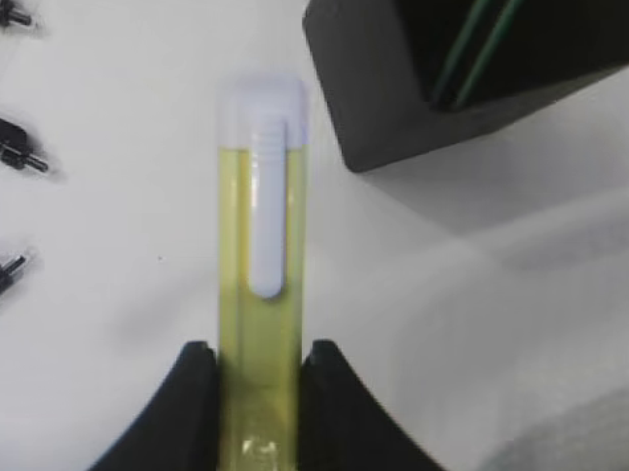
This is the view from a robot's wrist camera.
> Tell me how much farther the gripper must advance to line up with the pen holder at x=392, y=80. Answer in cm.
9.8 cm
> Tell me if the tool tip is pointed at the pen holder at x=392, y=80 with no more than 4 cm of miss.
no
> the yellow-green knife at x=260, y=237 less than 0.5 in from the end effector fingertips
no
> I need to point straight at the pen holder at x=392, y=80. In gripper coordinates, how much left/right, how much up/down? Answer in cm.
right by 4.4 cm; up by 3.2 cm
